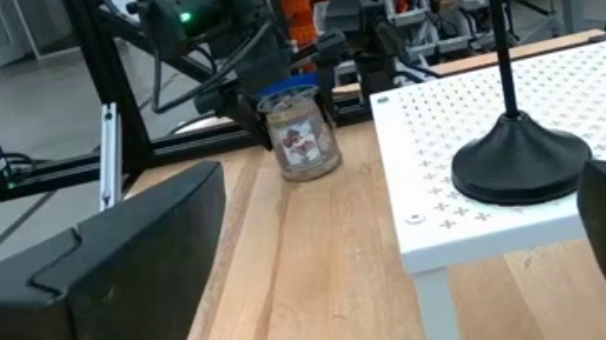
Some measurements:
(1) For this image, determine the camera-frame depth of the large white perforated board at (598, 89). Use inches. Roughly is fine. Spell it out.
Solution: fourteen inches
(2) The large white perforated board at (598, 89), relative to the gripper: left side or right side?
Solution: right
